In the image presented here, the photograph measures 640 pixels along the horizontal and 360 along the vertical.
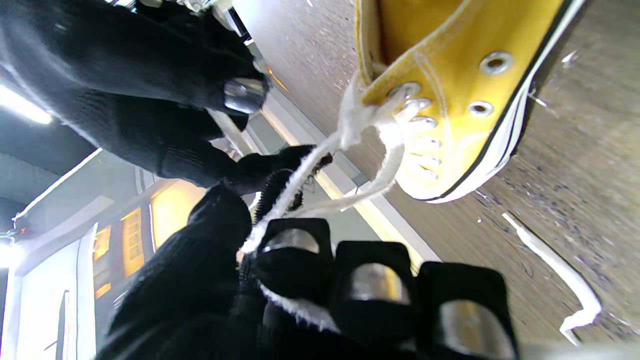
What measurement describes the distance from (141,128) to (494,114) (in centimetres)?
14.9

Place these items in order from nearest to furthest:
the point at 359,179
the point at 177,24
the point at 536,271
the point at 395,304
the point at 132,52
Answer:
the point at 395,304
the point at 132,52
the point at 177,24
the point at 536,271
the point at 359,179

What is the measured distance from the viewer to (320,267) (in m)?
0.067

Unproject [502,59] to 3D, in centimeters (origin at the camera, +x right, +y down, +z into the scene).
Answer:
(5.8, -4.1, 8.2)

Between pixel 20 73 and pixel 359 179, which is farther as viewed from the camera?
pixel 359 179

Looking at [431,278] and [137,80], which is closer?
[431,278]

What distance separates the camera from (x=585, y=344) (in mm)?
218

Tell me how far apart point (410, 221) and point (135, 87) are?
1.491 feet

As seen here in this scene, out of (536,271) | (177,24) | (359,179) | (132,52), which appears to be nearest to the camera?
(132,52)

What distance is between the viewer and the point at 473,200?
24.0 centimetres

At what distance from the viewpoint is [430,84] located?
95 mm

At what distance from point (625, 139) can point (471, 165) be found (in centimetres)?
5.4

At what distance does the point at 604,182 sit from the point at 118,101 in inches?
8.54

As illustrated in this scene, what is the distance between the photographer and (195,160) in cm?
13.6

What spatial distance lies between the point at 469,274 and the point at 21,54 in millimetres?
157

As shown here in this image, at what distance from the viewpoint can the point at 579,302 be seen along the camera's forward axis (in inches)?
7.46

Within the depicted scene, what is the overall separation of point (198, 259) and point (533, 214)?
20.9cm

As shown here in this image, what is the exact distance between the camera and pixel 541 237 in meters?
0.187

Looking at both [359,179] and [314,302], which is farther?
[359,179]

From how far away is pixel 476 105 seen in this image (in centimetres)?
10.1

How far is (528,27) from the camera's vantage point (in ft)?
0.236

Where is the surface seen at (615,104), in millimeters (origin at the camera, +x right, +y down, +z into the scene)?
(113, -33, 99)

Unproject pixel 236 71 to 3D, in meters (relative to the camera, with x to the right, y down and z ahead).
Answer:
(-0.028, -0.046, 0.104)
